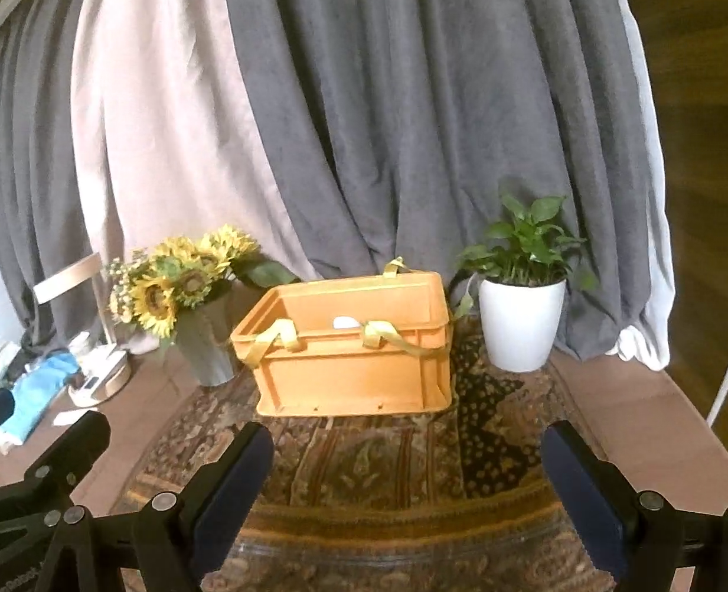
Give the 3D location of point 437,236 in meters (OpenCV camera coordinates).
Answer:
(0.126, -0.105, 0.618)

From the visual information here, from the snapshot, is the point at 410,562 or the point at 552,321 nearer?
the point at 410,562

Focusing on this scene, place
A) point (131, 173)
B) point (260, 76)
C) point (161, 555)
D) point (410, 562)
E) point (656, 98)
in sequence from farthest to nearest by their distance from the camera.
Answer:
point (131, 173) → point (260, 76) → point (656, 98) → point (410, 562) → point (161, 555)

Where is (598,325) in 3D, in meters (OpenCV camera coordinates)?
(0.382, 0.043, 0.507)

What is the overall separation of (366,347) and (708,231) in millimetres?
509

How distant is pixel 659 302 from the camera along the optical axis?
449 millimetres

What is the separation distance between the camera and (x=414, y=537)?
30.9 cm

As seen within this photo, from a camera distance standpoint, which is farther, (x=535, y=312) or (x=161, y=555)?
(x=535, y=312)

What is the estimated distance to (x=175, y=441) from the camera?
49.3 centimetres

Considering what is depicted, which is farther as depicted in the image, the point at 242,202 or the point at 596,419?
the point at 242,202

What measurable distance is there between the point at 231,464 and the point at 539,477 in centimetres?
38.6

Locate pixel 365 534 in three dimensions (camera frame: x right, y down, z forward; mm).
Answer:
(-5, 246, 321)

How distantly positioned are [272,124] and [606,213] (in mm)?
575

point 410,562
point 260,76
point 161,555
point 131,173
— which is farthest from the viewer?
point 131,173

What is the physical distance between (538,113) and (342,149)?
0.326 metres

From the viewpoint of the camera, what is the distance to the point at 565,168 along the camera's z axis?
481 millimetres

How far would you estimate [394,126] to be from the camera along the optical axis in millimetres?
595

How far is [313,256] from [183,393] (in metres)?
0.387

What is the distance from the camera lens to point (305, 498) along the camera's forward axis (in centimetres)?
37.8

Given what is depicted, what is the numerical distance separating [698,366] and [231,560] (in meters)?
0.671

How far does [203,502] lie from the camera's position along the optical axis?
0.069 meters

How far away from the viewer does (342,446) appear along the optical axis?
1.491 feet

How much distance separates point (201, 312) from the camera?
0.556 metres
